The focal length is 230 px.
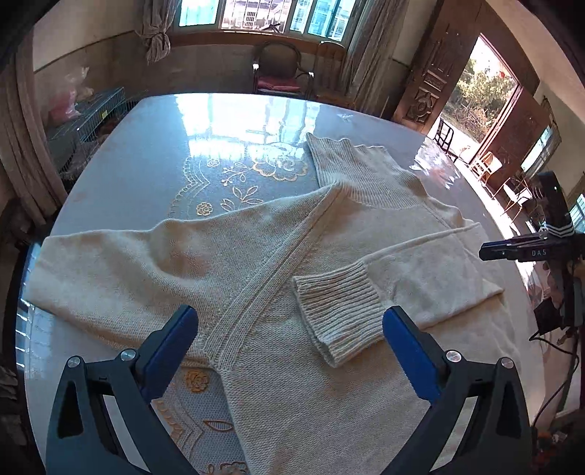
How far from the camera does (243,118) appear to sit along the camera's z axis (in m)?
0.42

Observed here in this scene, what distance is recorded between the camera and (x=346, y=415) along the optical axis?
147mm

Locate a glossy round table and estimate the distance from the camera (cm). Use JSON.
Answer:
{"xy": [146, 145], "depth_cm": 31.7}

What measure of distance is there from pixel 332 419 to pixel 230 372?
9.6 cm

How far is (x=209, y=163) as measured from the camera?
1.046ft

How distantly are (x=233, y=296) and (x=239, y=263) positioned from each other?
35 mm

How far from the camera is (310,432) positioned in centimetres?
13.7

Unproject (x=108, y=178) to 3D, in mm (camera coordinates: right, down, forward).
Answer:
(-282, -103, 260)

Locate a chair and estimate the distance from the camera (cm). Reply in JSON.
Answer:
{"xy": [277, 69], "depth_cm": 173.5}

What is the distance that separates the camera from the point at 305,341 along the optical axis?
7.22 inches

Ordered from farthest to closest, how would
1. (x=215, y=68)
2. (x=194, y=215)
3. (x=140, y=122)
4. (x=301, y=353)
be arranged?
(x=215, y=68) → (x=140, y=122) → (x=194, y=215) → (x=301, y=353)

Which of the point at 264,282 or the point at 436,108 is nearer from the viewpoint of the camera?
the point at 264,282

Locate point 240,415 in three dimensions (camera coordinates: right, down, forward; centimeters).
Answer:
(-3.8, 13.6, 13.7)

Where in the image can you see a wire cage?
[91,113]

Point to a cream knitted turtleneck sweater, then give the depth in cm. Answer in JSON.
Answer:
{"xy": [277, 263], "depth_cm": 21.9}

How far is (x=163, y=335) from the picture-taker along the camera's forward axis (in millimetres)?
78

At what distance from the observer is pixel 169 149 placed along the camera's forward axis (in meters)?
0.32

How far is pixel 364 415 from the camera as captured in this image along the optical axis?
0.486ft

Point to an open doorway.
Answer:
(479, 95)

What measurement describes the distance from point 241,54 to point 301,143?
210.6 centimetres

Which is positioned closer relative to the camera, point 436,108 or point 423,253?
point 423,253

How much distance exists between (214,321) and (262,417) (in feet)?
0.30
